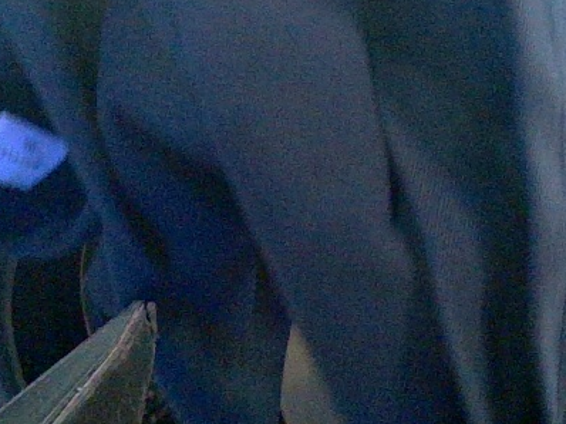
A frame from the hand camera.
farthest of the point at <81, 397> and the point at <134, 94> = The point at <134, 94>
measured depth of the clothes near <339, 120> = 11 centimetres
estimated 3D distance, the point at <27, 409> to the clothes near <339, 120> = 7 centimetres
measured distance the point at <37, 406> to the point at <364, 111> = 8 centimetres
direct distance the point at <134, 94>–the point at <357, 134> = 5 centimetres
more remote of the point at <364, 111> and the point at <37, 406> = The point at <364, 111>
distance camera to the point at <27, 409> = 8 centimetres
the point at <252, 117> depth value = 11 centimetres
